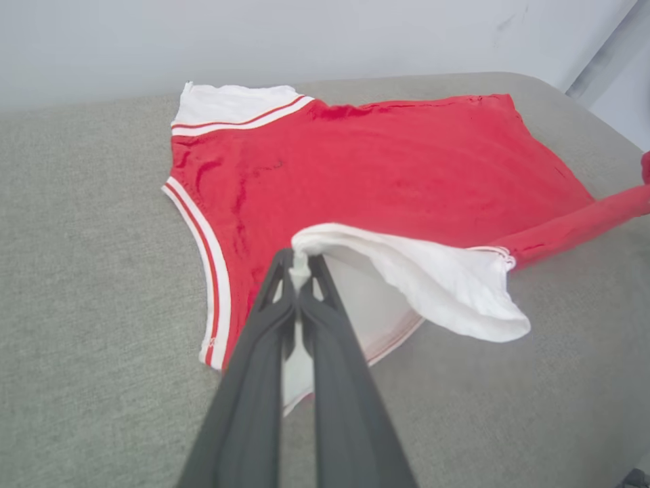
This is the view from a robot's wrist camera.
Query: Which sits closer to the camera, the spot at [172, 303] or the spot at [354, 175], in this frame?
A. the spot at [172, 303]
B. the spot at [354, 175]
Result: A
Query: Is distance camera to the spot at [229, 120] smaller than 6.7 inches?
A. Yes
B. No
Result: B
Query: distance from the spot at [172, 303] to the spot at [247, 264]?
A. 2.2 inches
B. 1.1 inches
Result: A
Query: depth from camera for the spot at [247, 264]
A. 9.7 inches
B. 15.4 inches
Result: A
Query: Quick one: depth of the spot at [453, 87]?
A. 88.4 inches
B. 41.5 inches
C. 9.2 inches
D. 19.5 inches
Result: D
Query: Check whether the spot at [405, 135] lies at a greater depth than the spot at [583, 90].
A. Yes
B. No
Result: B
